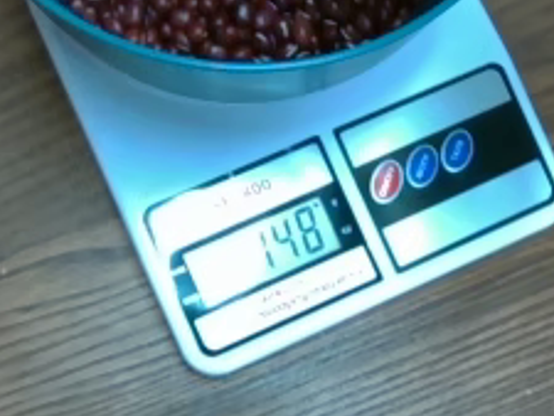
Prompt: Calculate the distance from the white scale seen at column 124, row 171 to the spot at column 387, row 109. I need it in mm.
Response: About 96 mm

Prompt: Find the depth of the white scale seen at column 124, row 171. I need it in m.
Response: About 0.279 m

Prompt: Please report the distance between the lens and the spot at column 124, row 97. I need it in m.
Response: About 0.286 m

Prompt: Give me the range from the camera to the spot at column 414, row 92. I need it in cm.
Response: About 29.3 cm

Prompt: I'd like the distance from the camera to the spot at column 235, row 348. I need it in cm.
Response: About 27.1 cm

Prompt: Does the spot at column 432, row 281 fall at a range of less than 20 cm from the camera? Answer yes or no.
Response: No

